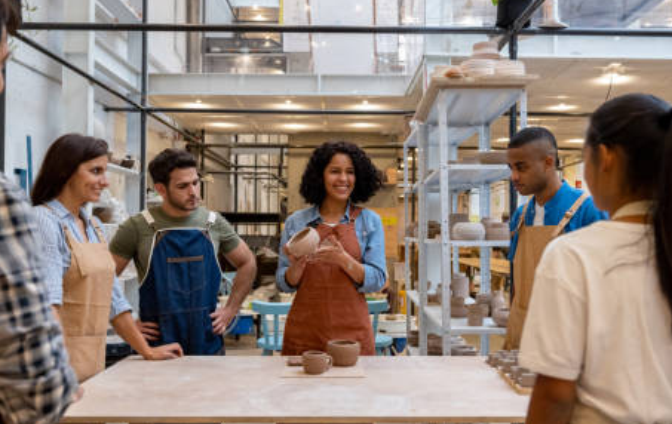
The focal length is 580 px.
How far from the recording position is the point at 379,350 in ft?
16.2

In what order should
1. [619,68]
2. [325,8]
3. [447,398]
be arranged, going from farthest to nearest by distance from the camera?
1. [325,8]
2. [619,68]
3. [447,398]

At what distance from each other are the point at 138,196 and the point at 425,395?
19.0 ft

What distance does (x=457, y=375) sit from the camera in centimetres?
198

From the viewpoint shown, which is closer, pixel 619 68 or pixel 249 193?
pixel 619 68

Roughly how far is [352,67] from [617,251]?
7588mm

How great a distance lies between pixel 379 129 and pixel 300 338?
8339 mm

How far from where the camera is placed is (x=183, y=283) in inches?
98.4

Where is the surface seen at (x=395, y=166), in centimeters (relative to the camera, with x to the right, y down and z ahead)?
(108, -82, 1062)

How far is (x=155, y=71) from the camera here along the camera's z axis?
885cm

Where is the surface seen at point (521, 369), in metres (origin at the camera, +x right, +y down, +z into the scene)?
(0.60, 0.51, 1.88)

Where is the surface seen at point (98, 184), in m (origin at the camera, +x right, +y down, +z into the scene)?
(-0.88, -0.10, 2.14)

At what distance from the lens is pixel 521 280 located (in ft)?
7.64

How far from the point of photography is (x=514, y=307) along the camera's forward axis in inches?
92.6

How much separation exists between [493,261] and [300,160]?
4163 mm

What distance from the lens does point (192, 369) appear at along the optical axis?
2.08 metres

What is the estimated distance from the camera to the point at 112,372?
79.9 inches

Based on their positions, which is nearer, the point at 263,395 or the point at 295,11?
the point at 263,395

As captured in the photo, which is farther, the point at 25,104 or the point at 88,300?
the point at 25,104

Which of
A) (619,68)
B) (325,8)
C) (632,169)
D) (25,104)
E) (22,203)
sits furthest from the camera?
(325,8)

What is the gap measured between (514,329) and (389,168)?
8370 millimetres

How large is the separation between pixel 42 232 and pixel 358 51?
704 centimetres

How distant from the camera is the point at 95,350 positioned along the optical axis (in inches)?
80.5
